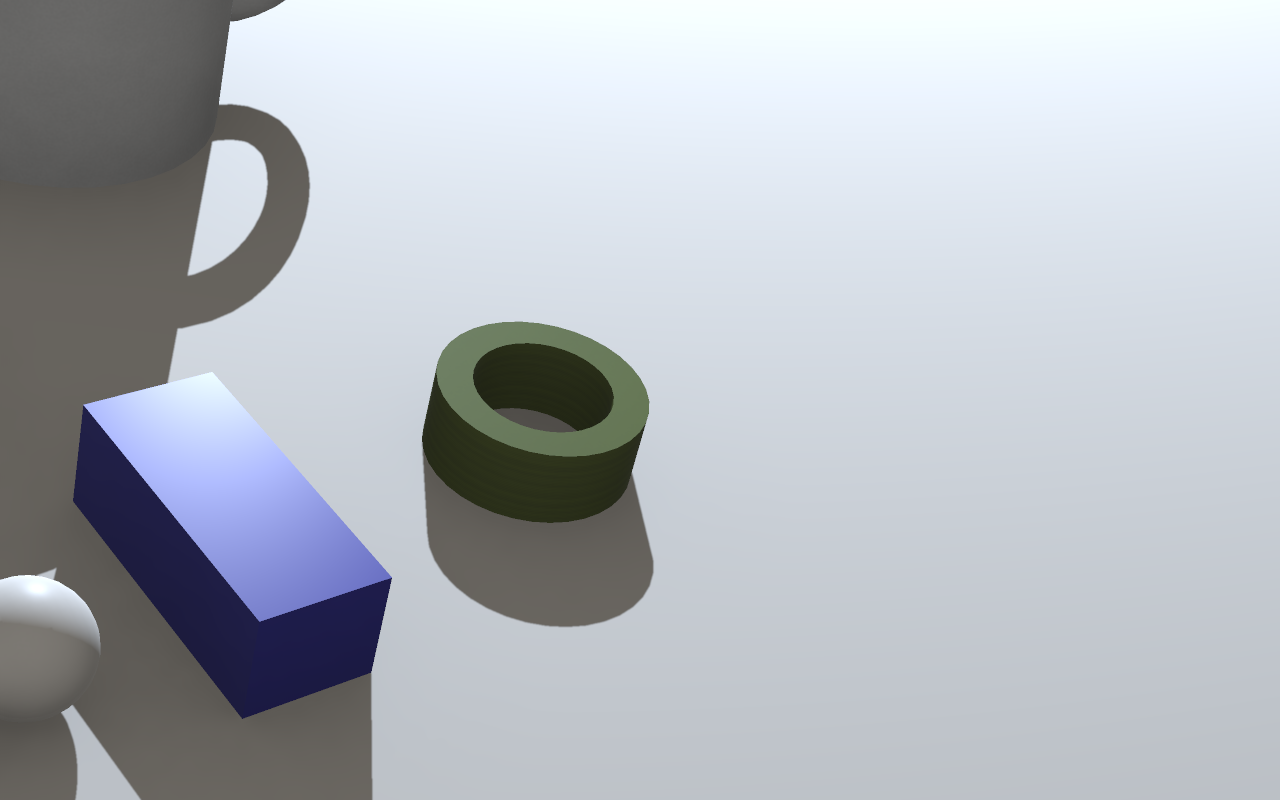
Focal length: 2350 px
Please tell me whether the surface at (x=185, y=91) or the block seen at (x=230, y=542) is farther from the camera. the surface at (x=185, y=91)
How far back from the lens is the surface at (x=238, y=528)? about 45.2 cm
Which is more close to camera, the surface at (x=544, y=410) or the surface at (x=301, y=37)? the surface at (x=544, y=410)
